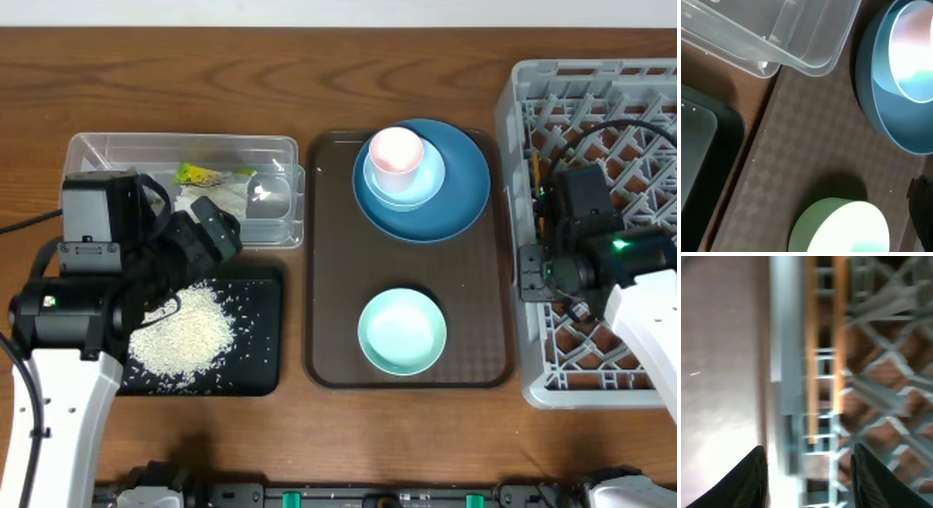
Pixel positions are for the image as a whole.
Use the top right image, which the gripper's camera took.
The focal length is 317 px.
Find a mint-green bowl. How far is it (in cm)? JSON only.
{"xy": [841, 232], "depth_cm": 37.4}
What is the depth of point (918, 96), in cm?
35.7
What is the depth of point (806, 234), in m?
0.327
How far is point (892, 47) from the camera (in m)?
0.348
